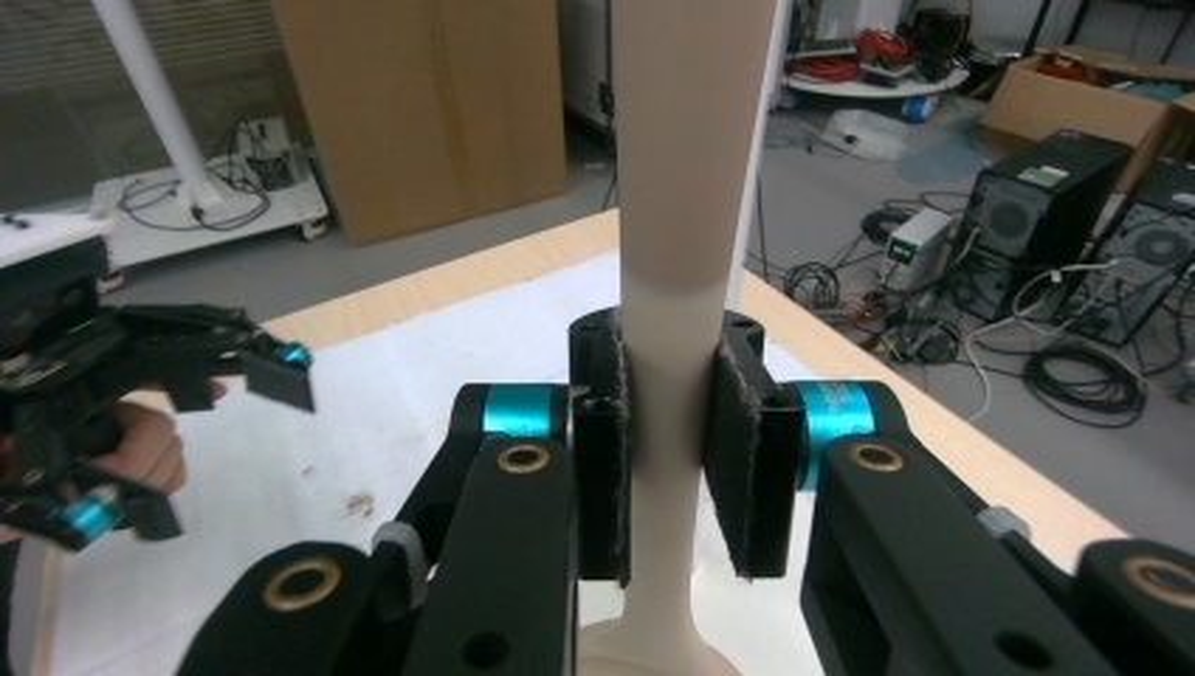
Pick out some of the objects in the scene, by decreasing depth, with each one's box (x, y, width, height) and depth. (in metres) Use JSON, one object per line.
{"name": "red cable bundle", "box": [792, 56, 68, 28], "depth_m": 2.585}
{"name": "white wheeled stand", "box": [784, 68, 186, 56], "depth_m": 2.475}
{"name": "red cable bundle", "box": [854, 28, 59, 37], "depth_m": 2.457}
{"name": "open cardboard box", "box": [981, 45, 214, 147], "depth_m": 2.076}
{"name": "white wheeled stand", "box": [90, 0, 237, 287], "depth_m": 1.901}
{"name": "brown cardboard panel", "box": [273, 0, 293, 245], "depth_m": 1.747}
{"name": "coiled black cable", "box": [784, 262, 56, 48], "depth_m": 1.683}
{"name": "gray power supply box", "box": [879, 208, 74, 85], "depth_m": 1.539}
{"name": "coiled black cable", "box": [1023, 344, 124, 84], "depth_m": 1.347}
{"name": "black computer tower", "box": [944, 130, 189, 191], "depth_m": 1.316}
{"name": "black computer tower", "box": [1057, 161, 138, 185], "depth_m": 1.267}

